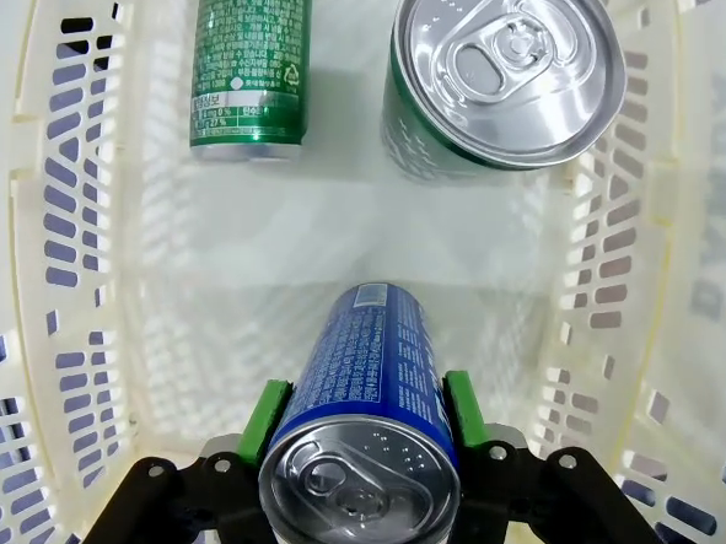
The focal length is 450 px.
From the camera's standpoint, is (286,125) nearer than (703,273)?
No

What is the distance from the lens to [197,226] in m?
0.219

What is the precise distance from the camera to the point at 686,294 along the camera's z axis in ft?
0.389

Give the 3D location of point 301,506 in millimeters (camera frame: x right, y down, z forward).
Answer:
(-15, 58, 100)

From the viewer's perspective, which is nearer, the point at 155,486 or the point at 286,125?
the point at 155,486

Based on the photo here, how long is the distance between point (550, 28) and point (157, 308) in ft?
0.733

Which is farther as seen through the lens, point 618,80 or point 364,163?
point 364,163

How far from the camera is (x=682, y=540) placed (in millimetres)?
96

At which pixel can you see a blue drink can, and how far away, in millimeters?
(363, 392), 106 millimeters

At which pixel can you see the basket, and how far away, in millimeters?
[86, 221], 181 millimeters

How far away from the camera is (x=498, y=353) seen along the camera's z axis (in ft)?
0.769

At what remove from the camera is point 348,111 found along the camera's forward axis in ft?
0.685

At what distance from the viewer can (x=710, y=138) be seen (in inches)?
4.12

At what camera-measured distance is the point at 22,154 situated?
0.127 metres

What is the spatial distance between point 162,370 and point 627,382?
234 mm

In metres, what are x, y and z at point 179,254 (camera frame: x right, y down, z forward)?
(-0.096, -0.009, 0.221)

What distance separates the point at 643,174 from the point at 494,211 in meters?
0.085

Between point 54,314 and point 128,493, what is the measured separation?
4.42 inches

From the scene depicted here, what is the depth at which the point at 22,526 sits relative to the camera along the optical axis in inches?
4.70
